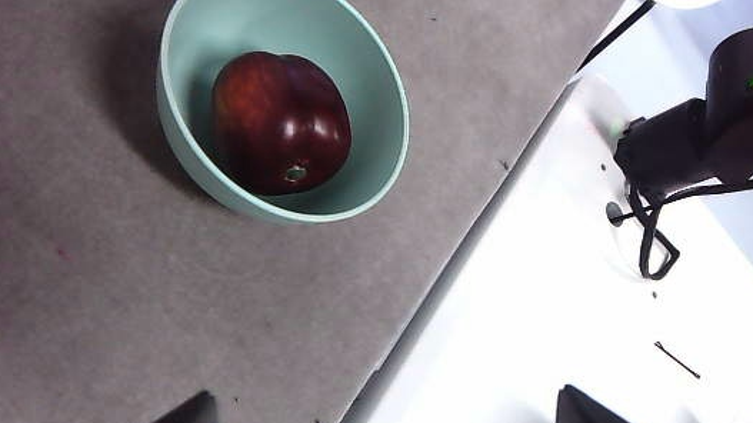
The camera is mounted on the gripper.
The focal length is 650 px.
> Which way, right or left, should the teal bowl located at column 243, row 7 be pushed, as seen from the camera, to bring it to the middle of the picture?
right
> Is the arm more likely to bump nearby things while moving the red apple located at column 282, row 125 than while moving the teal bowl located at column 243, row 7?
no
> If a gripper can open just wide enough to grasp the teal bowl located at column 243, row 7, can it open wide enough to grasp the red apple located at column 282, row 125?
yes
